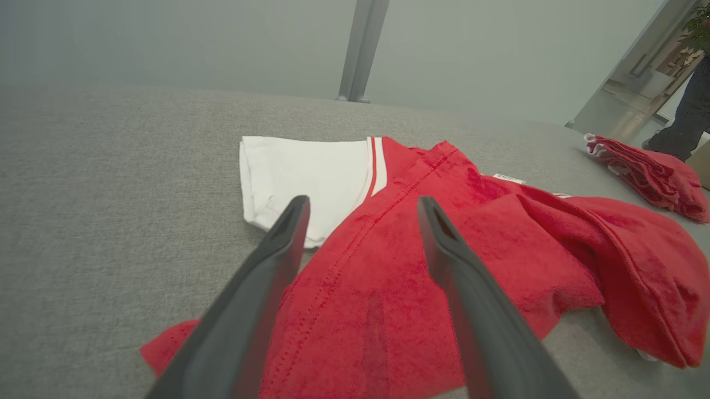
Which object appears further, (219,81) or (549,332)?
(219,81)

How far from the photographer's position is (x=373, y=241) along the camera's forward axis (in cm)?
16.5

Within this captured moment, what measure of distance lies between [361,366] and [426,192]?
0.462 ft

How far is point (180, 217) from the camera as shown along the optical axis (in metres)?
0.171

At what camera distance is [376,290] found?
0.146 meters

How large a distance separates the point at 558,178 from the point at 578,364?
9.65 inches

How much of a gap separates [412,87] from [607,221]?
2.127 ft

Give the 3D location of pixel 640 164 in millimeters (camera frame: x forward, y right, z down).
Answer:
(361, 405, -36)

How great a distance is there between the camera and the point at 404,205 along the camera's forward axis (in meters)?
0.204

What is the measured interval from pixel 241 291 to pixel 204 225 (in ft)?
0.408

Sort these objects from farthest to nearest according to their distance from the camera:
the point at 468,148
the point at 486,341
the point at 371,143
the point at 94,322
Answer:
the point at 468,148, the point at 371,143, the point at 94,322, the point at 486,341

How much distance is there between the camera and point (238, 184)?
0.203m

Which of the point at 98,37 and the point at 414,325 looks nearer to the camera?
the point at 414,325

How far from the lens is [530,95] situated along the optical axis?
0.912 meters

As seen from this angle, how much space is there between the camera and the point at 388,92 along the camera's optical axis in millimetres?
741

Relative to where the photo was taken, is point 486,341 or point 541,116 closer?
point 486,341

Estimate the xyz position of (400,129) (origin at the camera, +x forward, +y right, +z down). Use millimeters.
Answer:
(340, 59, -77)

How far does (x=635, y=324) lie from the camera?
0.164 metres

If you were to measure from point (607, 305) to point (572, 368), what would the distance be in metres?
0.053

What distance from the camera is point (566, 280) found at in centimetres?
16.7

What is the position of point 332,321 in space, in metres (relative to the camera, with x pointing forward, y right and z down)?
(0.129, -0.010, 0.063)

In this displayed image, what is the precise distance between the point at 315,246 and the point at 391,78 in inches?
25.44

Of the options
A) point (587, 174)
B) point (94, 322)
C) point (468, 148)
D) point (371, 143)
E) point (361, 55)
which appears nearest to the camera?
point (94, 322)
